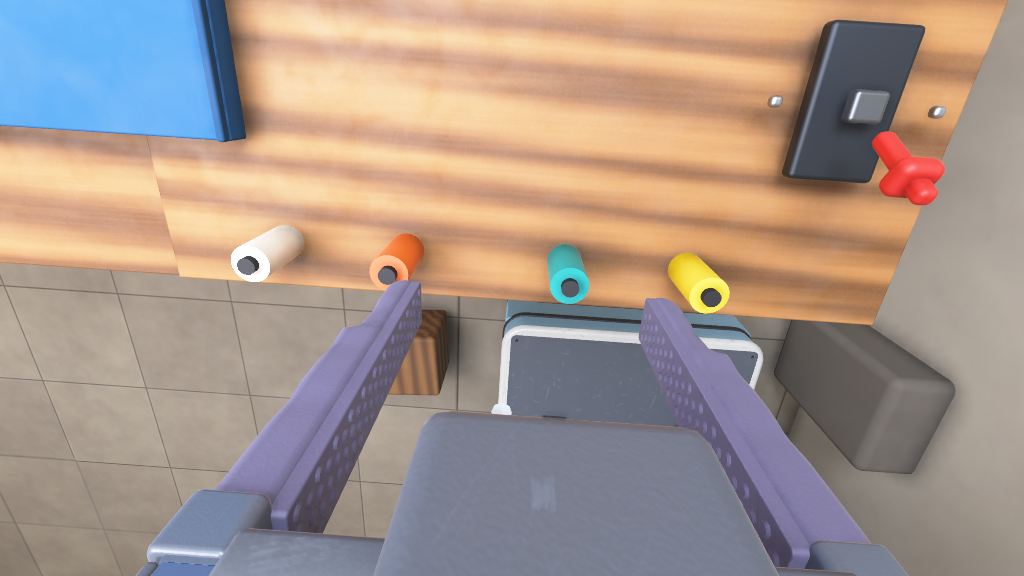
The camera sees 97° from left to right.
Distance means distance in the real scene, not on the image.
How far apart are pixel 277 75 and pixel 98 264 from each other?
0.794 ft

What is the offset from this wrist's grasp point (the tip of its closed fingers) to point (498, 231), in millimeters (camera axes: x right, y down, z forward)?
(-18, -54, 201)

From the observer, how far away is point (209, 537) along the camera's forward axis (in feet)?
0.214

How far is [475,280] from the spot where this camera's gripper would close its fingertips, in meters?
0.222

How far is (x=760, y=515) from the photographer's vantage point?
8.3cm

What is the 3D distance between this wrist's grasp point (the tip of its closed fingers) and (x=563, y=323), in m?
0.824

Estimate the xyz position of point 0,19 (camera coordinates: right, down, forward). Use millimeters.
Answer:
(-339, -178, 302)

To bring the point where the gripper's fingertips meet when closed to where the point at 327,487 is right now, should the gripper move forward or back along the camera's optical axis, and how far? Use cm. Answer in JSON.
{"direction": "back", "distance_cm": 7.9}

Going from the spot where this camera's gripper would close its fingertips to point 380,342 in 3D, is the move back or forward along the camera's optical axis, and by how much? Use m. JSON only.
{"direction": "back", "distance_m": 0.044}

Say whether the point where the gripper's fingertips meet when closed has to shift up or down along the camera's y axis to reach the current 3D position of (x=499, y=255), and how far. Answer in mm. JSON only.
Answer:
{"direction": "up", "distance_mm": 35}

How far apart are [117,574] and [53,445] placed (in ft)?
1.940

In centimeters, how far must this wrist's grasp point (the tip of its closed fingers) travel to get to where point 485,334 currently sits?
104.9

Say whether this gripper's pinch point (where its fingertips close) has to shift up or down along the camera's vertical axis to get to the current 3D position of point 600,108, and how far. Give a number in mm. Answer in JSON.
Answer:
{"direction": "up", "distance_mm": 138}

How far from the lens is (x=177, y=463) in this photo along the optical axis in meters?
1.423

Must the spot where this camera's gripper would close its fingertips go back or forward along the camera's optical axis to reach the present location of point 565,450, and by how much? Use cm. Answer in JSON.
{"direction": "back", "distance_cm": 12.3}

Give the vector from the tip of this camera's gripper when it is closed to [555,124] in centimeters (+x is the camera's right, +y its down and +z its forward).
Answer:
(2.5, -12.9, 16.8)

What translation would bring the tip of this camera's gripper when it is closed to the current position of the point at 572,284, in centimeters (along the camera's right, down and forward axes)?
(3.5, -1.1, 15.1)

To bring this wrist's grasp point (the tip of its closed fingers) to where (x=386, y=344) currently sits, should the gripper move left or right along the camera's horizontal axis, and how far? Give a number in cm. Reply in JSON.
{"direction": "left", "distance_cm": 4.2}

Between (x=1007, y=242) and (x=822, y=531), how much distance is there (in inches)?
40.69

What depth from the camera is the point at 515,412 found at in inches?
40.63
